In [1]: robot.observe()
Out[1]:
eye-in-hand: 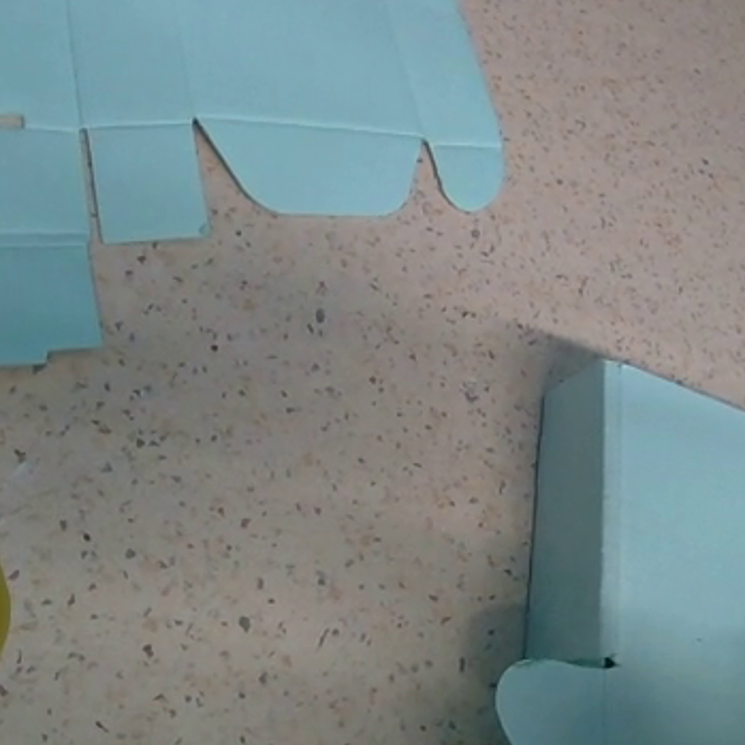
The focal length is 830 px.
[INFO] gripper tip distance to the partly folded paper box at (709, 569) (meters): 0.22
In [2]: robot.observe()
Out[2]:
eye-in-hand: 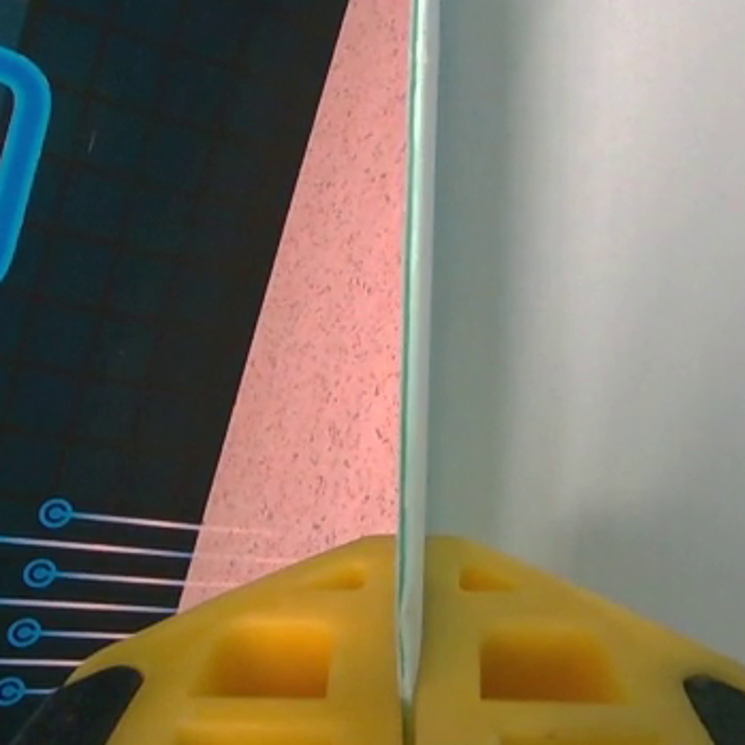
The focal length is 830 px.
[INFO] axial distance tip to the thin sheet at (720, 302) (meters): 0.06
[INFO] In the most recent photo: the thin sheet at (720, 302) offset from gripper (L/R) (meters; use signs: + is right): +0.05
